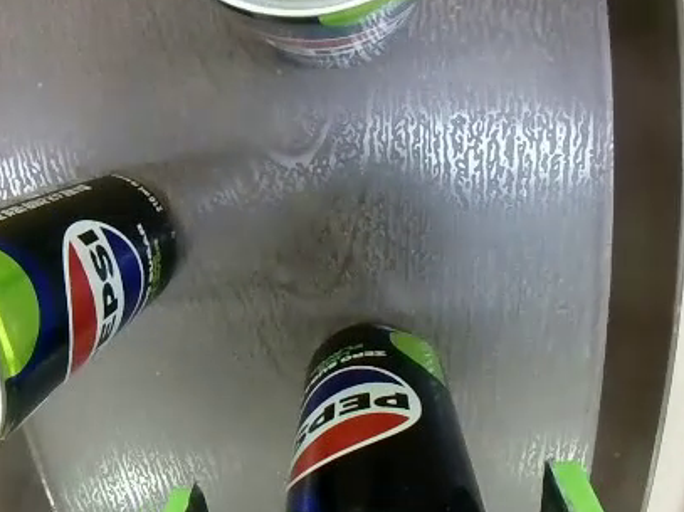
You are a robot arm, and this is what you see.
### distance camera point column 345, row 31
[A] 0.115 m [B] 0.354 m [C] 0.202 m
A

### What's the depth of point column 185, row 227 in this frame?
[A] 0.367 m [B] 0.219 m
B

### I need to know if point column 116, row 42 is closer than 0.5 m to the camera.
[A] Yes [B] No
A

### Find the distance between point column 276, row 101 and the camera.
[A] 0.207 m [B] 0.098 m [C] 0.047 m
A

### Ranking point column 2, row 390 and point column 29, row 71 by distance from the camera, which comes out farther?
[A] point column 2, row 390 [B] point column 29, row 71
B

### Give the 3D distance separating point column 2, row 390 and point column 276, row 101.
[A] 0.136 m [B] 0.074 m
A

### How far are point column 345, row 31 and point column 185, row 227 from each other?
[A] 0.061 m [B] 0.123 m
B

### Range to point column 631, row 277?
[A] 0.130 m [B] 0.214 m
B

